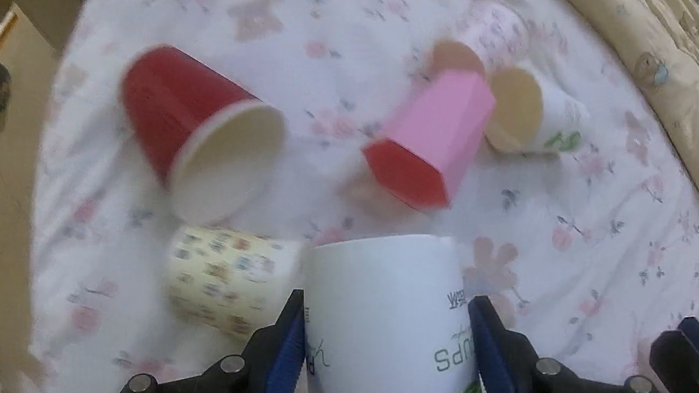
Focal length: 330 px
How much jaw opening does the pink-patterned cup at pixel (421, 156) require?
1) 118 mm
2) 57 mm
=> 2) 57 mm
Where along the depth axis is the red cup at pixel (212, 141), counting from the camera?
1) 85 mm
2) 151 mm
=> 2) 151 mm
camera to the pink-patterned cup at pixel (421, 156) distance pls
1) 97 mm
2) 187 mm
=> 2) 187 mm
